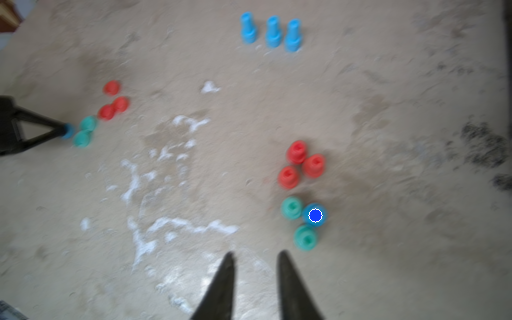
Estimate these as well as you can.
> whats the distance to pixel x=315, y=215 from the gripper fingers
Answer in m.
0.125
